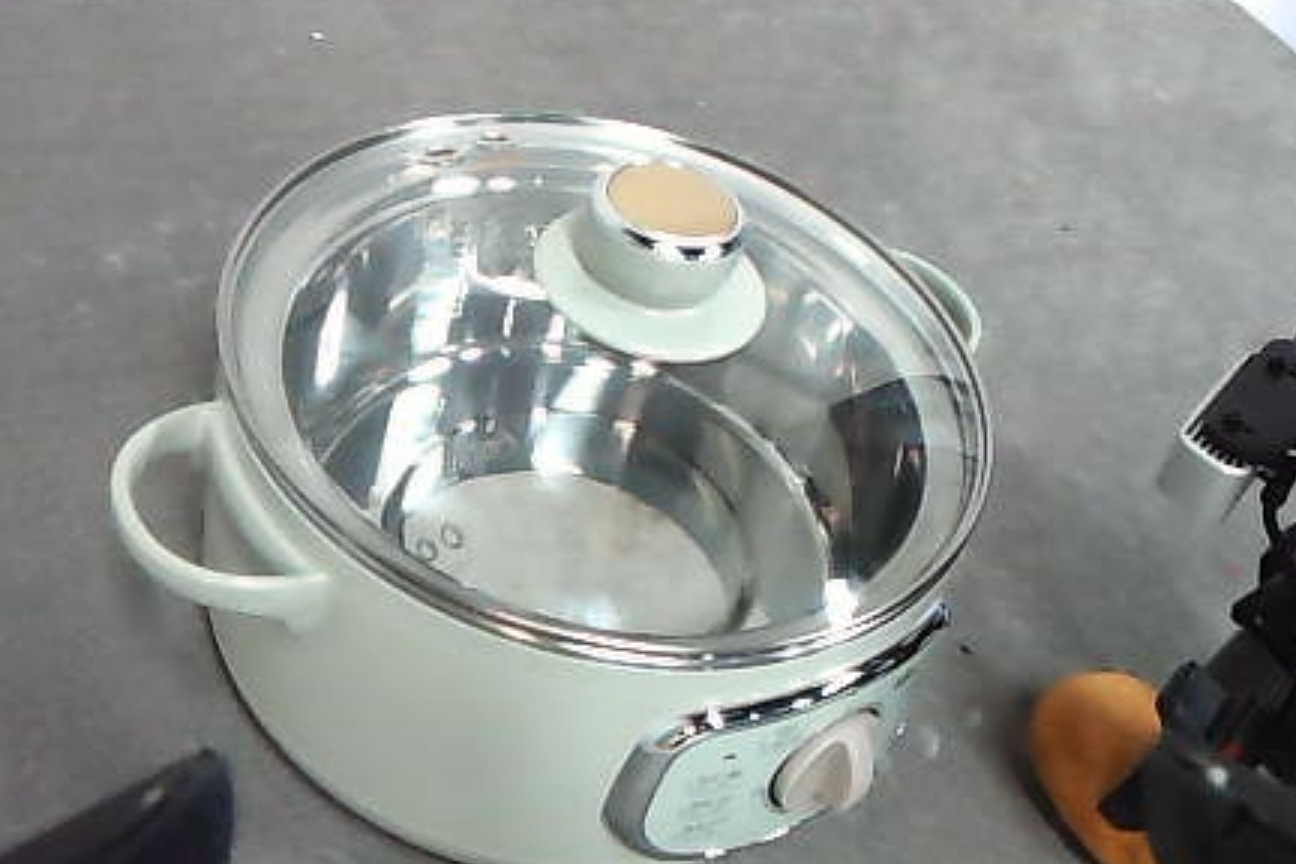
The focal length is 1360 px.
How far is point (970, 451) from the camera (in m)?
0.44
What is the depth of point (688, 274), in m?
0.37
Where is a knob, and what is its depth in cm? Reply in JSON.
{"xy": [826, 772], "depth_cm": 39.3}
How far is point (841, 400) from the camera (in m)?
0.50
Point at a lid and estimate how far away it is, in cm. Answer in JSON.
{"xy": [625, 406], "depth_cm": 52.7}
